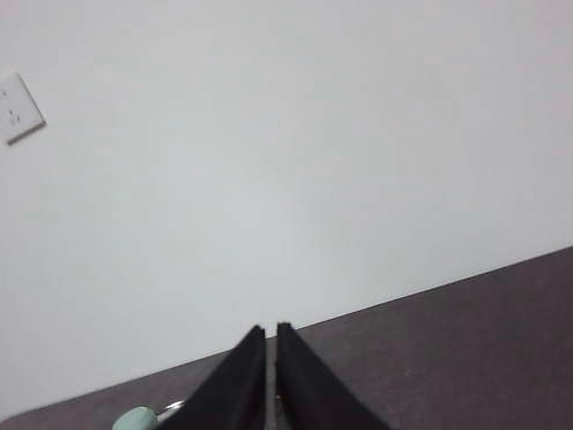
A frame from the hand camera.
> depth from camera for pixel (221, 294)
0.859 metres.
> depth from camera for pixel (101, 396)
0.942 metres.
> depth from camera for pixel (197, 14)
0.729 metres.
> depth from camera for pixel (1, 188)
0.865 metres.
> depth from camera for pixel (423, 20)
0.680 metres.
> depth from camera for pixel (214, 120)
0.770 metres.
